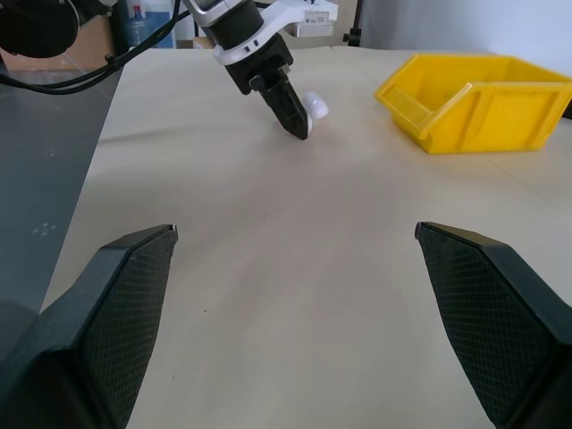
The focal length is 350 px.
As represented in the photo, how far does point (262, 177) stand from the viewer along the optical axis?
13.56 inches

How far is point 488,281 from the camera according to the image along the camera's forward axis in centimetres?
7.0

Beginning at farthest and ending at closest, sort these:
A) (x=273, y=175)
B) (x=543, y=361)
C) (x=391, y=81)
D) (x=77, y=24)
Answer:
(x=391, y=81) → (x=273, y=175) → (x=77, y=24) → (x=543, y=361)

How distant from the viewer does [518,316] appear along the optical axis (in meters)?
0.062

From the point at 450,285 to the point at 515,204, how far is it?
31.9 centimetres

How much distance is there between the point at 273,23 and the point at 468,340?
32.9 cm

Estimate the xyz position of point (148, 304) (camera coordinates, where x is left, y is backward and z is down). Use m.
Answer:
(0.029, -0.079, 0.021)

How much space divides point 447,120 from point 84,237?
363mm

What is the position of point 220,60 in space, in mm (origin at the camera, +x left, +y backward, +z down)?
(57, -339, -147)

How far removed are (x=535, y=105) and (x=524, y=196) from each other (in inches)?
4.56

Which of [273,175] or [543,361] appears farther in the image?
[273,175]

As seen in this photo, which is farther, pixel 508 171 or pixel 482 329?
pixel 508 171

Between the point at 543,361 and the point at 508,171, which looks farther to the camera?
the point at 508,171

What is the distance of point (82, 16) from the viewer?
27.9cm

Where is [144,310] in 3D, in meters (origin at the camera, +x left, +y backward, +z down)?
(0.029, -0.076, 0.021)

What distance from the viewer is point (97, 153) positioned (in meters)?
0.364

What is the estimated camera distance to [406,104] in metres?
0.424

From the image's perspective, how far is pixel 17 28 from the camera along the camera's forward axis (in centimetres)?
24.9

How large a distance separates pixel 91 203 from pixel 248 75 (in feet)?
0.631

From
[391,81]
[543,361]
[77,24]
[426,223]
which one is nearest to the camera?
[543,361]

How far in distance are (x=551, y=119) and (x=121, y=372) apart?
501mm

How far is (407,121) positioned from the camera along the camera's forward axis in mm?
407

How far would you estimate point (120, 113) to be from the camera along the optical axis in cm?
45.0
